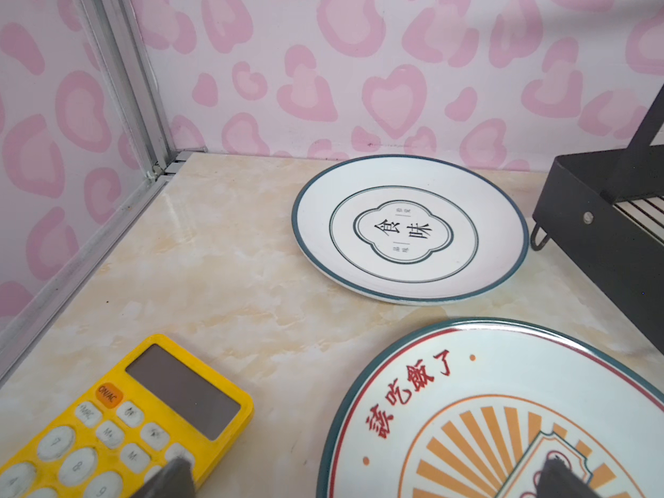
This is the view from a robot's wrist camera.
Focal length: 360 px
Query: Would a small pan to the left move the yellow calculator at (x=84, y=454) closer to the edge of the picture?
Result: no
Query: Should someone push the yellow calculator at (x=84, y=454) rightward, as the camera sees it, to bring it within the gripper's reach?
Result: yes
